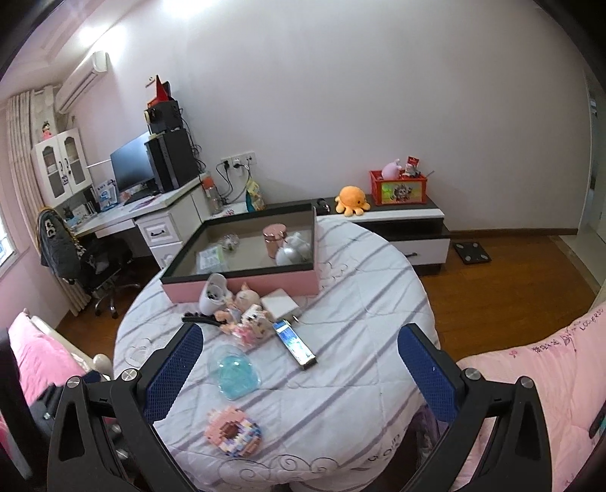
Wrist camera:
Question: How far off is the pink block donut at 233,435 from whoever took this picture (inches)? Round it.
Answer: 7

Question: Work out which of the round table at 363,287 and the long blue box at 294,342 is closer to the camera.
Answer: long blue box

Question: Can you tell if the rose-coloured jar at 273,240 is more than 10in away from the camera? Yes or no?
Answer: yes

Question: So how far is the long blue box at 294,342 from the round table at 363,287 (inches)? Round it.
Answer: 6

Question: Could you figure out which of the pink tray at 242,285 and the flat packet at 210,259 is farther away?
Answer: flat packet

